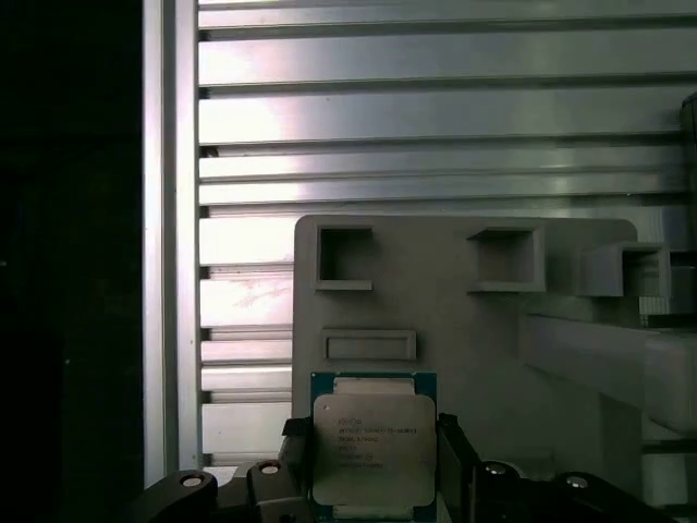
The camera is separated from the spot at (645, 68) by 11.2 in.
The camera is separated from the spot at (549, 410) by 10.5 in.
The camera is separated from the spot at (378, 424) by 5.8 in.
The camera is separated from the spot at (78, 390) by 43.4 in.
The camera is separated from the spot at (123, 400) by 43.3 in.
